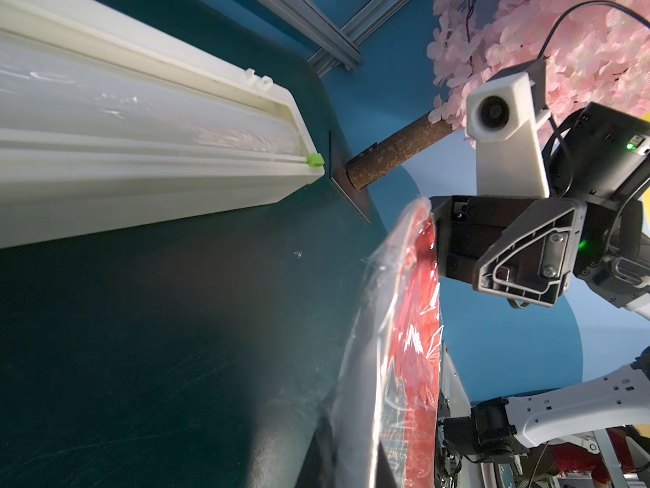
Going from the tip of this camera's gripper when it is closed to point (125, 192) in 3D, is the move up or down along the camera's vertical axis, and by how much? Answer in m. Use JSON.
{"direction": "up", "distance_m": 0.079}

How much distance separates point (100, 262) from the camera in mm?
177

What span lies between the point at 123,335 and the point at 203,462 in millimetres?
92

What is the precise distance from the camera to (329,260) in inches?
15.14

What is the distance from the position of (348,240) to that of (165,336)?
0.306 metres

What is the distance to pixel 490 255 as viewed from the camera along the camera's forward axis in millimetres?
163

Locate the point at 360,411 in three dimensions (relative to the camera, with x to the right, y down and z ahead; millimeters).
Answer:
(10, 44, 73)

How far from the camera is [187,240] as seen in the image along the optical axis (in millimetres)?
225

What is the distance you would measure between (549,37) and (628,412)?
18.88 inches

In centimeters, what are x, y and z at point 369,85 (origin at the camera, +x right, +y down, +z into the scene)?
(10.5, -33.7, 63.2)

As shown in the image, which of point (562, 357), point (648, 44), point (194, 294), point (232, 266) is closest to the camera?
point (194, 294)

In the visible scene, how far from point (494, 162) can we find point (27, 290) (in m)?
0.292

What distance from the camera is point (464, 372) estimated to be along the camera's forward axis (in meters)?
0.747

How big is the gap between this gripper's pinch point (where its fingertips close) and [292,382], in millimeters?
180

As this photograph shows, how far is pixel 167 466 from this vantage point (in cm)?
16.3

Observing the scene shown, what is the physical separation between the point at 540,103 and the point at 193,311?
0.277 m

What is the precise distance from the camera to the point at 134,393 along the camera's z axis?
165 millimetres

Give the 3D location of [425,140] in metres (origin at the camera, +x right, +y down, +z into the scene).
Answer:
(0.186, -0.175, 0.493)

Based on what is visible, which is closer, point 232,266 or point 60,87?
point 60,87

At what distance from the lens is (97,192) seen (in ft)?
0.439

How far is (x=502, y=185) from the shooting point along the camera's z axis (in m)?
0.201

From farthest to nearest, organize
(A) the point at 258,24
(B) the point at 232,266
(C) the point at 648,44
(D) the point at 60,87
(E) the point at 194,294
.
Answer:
(A) the point at 258,24
(C) the point at 648,44
(B) the point at 232,266
(E) the point at 194,294
(D) the point at 60,87

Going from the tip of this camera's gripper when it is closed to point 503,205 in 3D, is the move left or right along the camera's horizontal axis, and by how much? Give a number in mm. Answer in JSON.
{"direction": "right", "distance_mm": 125}

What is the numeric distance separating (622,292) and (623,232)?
0.055 metres

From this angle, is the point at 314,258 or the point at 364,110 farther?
the point at 364,110

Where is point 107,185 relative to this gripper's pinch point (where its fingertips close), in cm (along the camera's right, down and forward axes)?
(-10.4, -8.0, 3.9)

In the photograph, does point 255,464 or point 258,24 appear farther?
point 258,24
